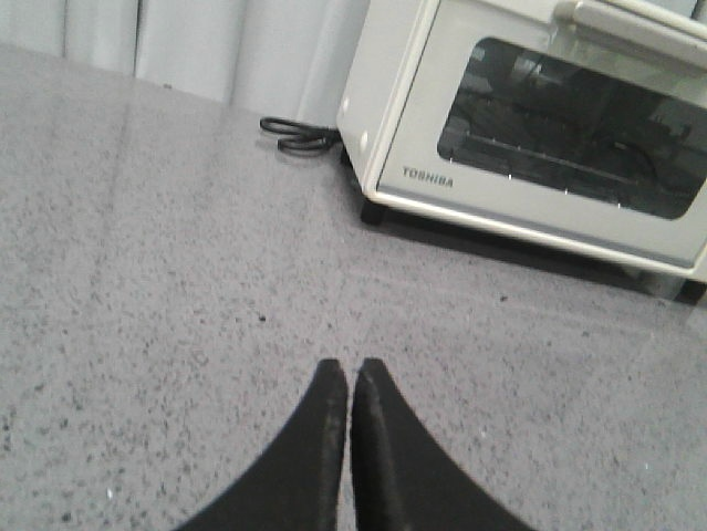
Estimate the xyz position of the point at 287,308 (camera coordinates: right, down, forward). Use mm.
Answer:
(-36, 23, 296)

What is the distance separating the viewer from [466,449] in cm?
24.1

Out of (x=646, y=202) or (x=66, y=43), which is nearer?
(x=646, y=202)

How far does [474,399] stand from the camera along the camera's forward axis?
0.273 metres

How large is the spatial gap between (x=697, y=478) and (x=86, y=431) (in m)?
0.276

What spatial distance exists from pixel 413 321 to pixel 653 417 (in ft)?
0.463

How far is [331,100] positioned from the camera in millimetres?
648

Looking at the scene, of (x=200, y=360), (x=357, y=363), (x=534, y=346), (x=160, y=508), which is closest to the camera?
(x=160, y=508)

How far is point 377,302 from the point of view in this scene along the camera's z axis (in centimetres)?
32.9

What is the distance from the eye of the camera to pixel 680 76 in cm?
37.6

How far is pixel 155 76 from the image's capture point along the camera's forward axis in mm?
614

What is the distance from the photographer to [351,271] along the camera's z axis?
0.354m

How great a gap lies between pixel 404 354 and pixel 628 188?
253 millimetres

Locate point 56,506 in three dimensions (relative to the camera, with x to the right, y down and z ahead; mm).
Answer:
(-89, 72, 168)

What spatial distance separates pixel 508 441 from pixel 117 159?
1.075 ft

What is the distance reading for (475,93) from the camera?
0.376 m

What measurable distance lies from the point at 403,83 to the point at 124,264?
0.696 ft

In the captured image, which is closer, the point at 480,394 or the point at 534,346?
the point at 480,394

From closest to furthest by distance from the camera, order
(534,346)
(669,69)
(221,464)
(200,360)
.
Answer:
(221,464) → (200,360) → (534,346) → (669,69)

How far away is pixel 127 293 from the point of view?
0.266 meters

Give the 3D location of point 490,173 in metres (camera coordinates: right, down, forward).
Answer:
(0.102, -0.069, 0.404)

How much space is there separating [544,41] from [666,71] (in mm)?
89

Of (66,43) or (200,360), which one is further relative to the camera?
(66,43)
